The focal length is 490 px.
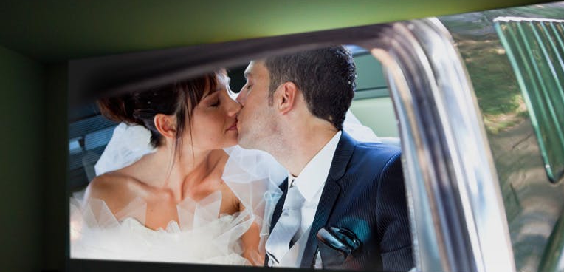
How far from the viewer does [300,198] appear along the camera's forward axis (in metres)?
3.92

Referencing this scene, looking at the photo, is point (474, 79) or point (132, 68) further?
point (132, 68)

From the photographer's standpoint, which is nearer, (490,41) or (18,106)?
(490,41)

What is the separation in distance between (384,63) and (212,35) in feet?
4.71

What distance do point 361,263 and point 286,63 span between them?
1715 millimetres

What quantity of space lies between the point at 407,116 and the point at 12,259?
3.67 meters

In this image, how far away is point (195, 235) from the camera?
416cm

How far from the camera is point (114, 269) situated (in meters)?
4.33

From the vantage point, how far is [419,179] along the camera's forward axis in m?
3.73

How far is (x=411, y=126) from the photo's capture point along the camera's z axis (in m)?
3.79

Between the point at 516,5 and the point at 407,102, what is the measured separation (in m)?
1.00

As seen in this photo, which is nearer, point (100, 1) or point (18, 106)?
point (100, 1)

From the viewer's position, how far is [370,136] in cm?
384

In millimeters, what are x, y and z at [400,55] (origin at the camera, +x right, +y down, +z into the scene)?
(902, -614, 3903)

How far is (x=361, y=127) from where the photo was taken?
3.87m

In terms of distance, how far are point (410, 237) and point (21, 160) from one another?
357 cm

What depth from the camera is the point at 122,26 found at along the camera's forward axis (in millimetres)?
3894

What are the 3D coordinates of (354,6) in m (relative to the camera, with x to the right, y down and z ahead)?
(0.52, -0.94, 3.65)

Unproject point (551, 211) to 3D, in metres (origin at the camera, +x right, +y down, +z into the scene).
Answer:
(1.82, 0.51, 3.50)

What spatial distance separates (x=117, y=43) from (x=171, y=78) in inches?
22.4

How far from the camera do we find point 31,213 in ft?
14.9
